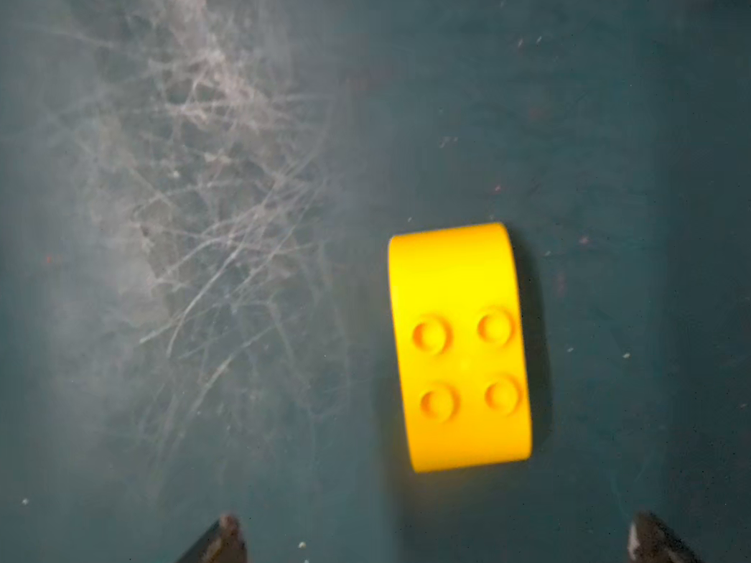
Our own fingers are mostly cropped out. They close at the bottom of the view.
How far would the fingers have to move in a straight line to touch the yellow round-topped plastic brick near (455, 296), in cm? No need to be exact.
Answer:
Roughly 6 cm
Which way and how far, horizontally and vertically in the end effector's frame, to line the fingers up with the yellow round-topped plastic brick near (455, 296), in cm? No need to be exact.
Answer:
Right by 1 cm, up by 3 cm
